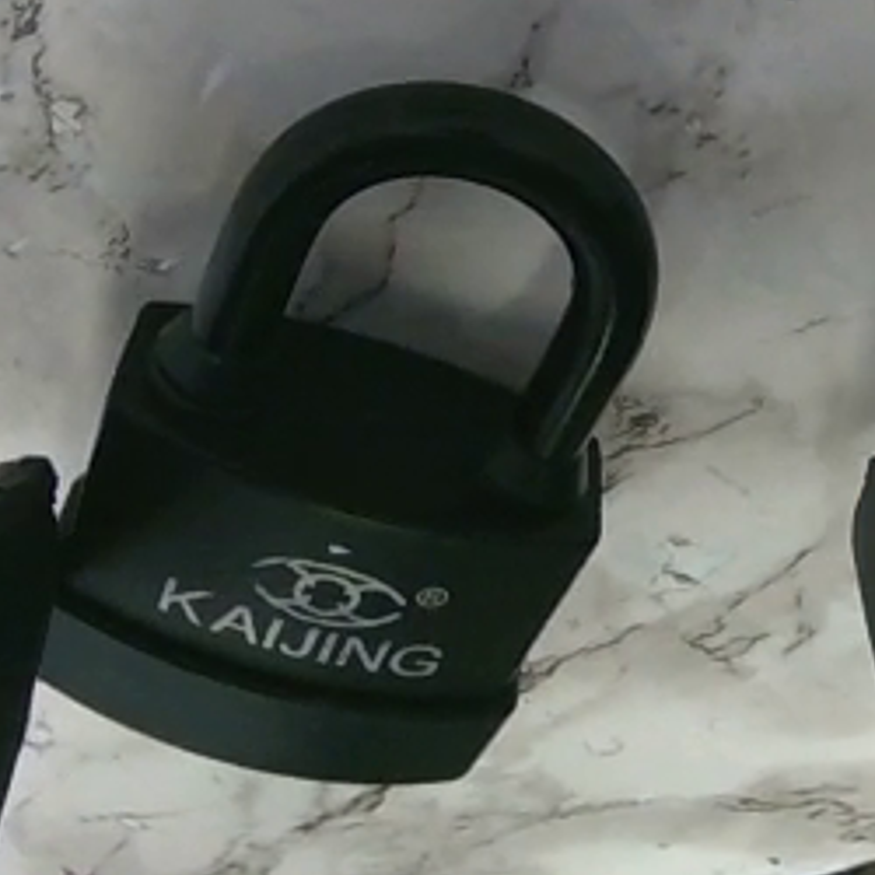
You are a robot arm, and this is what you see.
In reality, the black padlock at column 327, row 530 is 0.052 m wide.
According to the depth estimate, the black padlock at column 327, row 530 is 0.137 m from the camera.
